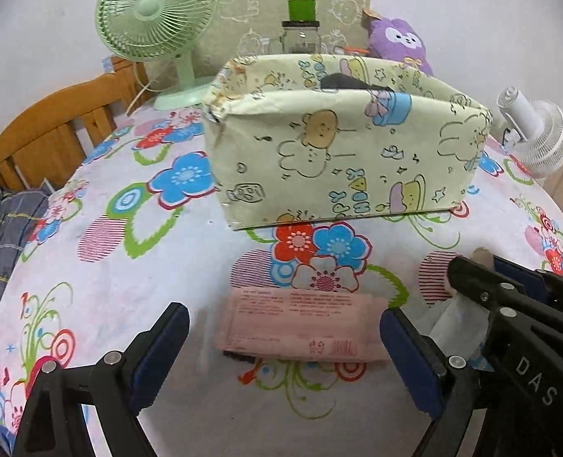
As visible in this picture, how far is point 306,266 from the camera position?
162 mm

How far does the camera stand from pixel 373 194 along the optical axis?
0.541 ft

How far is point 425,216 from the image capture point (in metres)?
0.189

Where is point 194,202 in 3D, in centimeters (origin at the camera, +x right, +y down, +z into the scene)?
(-7.6, -2.3, 21.3)

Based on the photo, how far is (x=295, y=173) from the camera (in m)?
0.146

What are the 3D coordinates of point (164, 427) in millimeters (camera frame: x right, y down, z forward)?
(-62, 104, 93)

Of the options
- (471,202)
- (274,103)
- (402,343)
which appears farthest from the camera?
(471,202)

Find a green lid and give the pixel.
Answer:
(302, 10)

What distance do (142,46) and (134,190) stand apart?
0.272 m

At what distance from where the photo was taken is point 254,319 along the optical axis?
0.131 metres

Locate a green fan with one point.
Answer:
(156, 17)

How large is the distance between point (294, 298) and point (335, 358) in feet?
0.133

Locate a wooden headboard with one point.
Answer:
[53, 129]

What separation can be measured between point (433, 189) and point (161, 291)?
8.12 inches

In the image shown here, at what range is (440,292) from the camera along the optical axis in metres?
0.141

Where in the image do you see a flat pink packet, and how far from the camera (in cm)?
[301,327], 12.5 cm

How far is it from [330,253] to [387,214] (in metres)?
0.062

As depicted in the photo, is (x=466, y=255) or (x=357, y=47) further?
(x=357, y=47)

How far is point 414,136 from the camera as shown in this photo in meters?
0.131

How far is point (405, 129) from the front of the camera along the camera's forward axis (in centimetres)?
12.8

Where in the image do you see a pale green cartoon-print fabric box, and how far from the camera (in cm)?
[342,154], 14.0 cm

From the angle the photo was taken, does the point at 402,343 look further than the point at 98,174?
No
